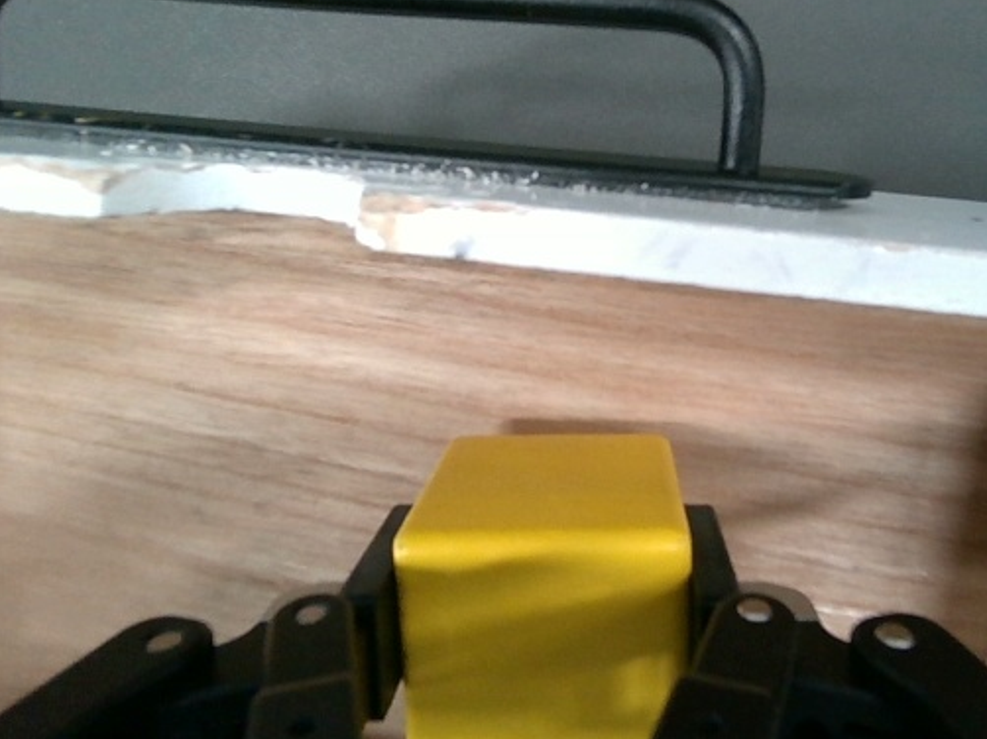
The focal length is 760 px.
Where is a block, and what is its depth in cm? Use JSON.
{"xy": [545, 547], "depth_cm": 13.3}
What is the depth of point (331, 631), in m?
0.112
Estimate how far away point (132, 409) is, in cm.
19.5
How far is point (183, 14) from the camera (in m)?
0.285
